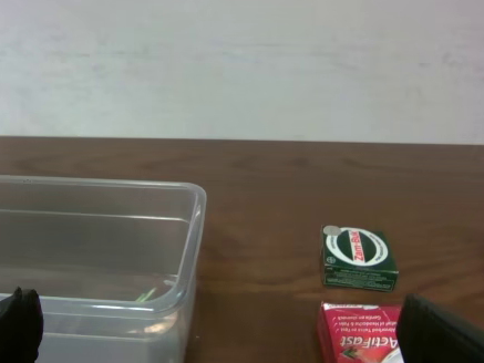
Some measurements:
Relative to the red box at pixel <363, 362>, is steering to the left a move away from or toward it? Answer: Away from.
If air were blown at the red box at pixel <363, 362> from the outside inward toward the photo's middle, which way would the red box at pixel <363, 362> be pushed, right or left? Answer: Left.
